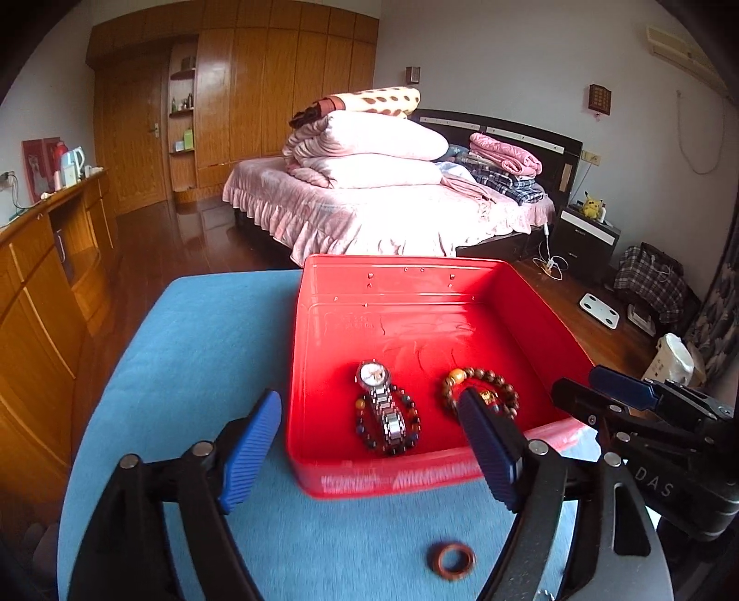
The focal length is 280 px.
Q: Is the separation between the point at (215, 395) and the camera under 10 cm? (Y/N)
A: N
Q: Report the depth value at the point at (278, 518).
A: 14.9 cm
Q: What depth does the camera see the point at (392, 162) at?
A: 106.4 cm
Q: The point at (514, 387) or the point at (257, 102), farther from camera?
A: The point at (257, 102)
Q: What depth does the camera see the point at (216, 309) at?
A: 31.6 cm
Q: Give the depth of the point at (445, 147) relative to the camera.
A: 117.1 cm
